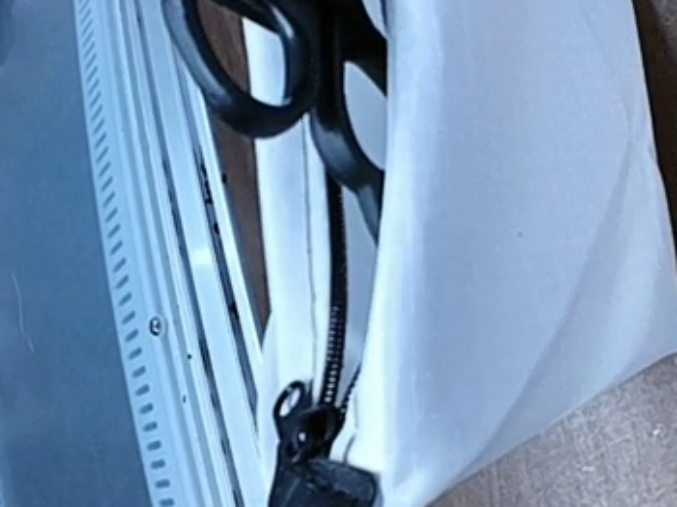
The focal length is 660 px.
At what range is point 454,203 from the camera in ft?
0.285

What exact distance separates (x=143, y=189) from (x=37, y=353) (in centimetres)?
21.5

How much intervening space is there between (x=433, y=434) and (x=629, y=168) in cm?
6.7

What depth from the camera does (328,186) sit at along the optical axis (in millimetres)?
105

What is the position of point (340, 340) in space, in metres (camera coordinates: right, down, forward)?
(0.000, 0.013, 0.097)

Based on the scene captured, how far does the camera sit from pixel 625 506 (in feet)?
0.559

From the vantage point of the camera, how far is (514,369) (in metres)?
0.089

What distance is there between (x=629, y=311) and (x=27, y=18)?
0.603 meters

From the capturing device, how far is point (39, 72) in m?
0.508

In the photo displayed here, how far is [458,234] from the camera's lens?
87 millimetres

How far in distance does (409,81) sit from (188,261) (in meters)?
0.261

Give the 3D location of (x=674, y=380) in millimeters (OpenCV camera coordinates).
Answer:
(93, 35, 163)

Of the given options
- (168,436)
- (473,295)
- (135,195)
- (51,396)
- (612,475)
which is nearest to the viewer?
(473,295)

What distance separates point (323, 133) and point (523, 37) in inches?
1.41

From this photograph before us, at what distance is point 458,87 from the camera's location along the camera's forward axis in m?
0.089

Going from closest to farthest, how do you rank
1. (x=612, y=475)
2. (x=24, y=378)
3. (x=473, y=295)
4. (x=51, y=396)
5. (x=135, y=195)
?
(x=473, y=295) < (x=612, y=475) < (x=135, y=195) < (x=51, y=396) < (x=24, y=378)

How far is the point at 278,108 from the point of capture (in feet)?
0.304

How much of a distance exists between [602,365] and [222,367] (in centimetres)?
22.4

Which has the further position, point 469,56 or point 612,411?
point 612,411

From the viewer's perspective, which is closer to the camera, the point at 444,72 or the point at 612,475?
the point at 444,72

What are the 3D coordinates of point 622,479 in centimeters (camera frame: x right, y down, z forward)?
(8.3, 6.5, 17.2)

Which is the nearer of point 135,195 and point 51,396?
point 135,195

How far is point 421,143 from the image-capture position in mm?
86
